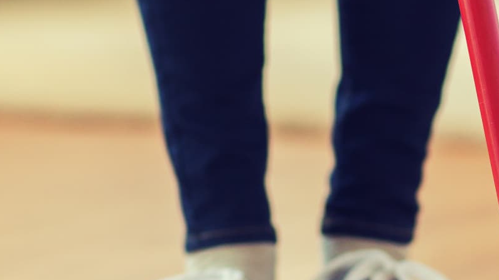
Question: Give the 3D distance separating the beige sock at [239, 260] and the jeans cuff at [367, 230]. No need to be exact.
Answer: roughly 0.1 m

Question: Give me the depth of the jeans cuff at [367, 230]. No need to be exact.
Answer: roughly 1.8 m

